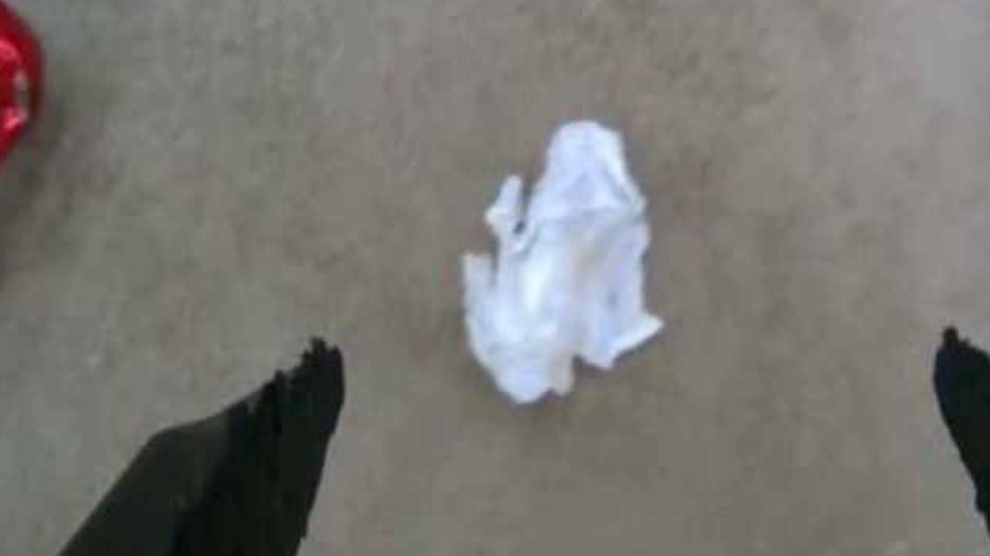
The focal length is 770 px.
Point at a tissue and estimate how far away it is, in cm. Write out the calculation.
Pixel: (564, 262)
Edges: (461, 275), (647, 249)
Size in the image = √((647 - 461)² + (275 - 249)²) = 188 px
True size ≈ 9.4 cm
Distance = focal length × true size / size in the image = 770 × 9.4 / 188 = 38.5 cm
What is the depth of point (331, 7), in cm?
40.9
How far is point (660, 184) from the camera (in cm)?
40.6
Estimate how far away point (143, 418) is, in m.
0.346
